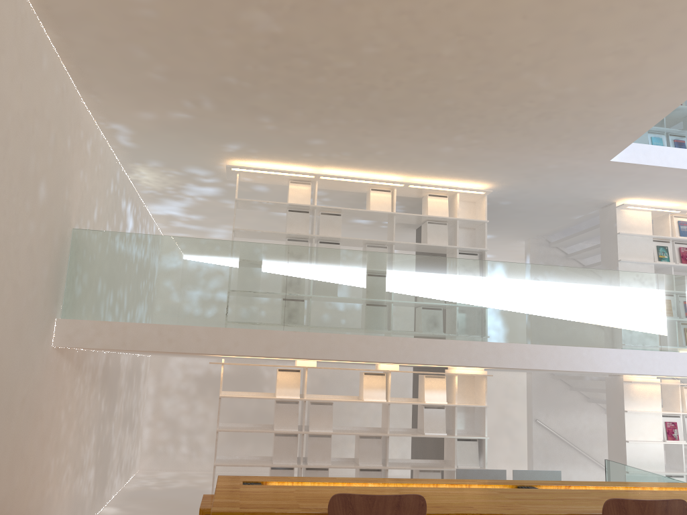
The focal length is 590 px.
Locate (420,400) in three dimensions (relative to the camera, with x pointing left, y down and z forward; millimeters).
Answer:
(-849, 1584, 6579)

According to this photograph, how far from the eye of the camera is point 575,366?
17.8 feet

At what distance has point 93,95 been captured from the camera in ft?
16.3

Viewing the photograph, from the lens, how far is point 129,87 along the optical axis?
15.8 feet

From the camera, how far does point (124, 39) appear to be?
4.17 m

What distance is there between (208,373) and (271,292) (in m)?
5.35

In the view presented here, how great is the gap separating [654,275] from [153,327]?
4743 mm

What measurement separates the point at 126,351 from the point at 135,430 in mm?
3664

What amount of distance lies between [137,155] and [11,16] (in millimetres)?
2841

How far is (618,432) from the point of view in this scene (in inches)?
268

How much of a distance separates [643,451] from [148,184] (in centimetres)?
658

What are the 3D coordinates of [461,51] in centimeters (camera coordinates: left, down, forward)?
(-84, -146, 422)

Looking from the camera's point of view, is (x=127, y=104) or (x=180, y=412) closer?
(x=127, y=104)

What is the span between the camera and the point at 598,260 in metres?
9.46

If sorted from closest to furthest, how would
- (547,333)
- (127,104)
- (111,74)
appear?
(111,74), (127,104), (547,333)

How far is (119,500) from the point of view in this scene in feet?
24.6

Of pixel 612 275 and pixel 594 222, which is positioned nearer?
pixel 612 275

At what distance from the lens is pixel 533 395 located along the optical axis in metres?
8.89

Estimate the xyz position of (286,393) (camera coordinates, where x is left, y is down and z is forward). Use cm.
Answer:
(60, 141, 619)

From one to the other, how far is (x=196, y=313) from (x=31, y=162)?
5.77 ft

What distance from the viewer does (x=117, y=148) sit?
6148 mm

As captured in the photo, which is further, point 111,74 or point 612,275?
point 612,275

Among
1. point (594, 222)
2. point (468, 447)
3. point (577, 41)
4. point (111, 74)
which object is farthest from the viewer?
point (594, 222)
